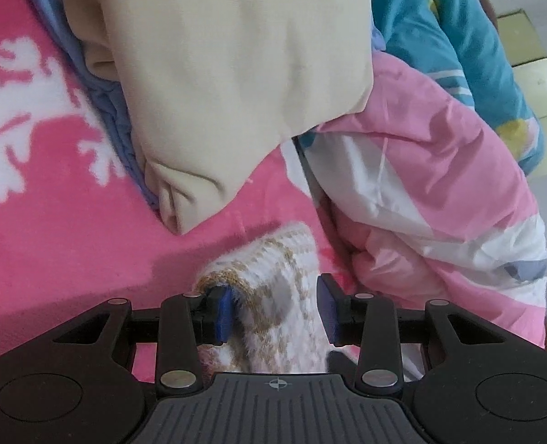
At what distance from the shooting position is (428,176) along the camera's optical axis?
0.310m

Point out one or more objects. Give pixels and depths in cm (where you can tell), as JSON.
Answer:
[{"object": "bunched pink-and-white quilt", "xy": [428, 184], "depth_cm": 31.1}, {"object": "pink blanket", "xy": [32, 247], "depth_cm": 9.3}, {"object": "knit", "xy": [274, 279]}, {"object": "folded cream garment", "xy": [224, 52], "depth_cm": 13.7}]

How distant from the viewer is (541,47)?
4.457ft

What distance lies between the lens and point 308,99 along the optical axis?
0.224 m

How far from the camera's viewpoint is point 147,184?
152mm

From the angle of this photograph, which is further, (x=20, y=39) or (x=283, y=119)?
(x=283, y=119)

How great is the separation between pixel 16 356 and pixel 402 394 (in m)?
0.090

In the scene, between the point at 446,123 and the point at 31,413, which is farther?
the point at 446,123

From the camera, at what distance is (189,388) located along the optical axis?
0.211ft

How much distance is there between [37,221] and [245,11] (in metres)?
0.124

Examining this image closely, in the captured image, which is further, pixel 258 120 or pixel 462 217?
pixel 462 217

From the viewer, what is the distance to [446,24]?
0.383 metres

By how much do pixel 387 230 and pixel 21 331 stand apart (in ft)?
1.034

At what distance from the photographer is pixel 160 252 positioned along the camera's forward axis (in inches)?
5.94

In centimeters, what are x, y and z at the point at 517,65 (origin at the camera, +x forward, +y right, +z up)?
(145.9, 143.6, 89.2)

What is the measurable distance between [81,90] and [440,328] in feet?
0.522

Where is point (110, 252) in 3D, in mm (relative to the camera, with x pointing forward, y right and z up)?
(124, -64, -13)

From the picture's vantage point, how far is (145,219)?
0.483ft
